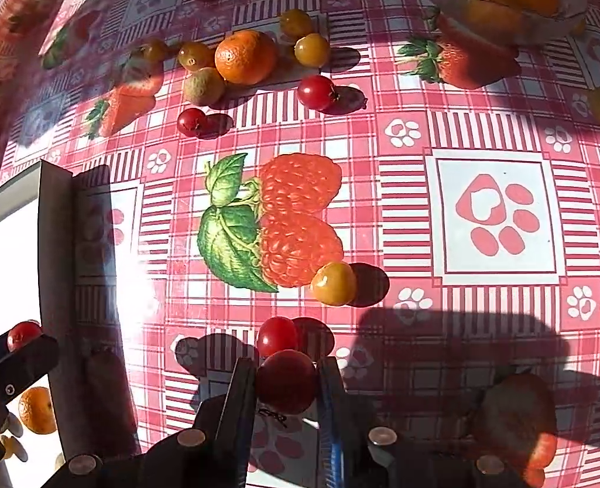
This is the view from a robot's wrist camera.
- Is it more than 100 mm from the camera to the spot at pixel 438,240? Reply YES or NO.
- YES
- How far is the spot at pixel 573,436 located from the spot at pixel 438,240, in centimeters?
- 13.8 cm
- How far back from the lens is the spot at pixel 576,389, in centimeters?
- 14.0 cm
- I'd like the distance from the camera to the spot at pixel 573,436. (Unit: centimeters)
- 13.4 cm
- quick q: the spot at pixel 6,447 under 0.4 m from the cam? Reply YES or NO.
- YES
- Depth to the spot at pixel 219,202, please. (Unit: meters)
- 0.210 m
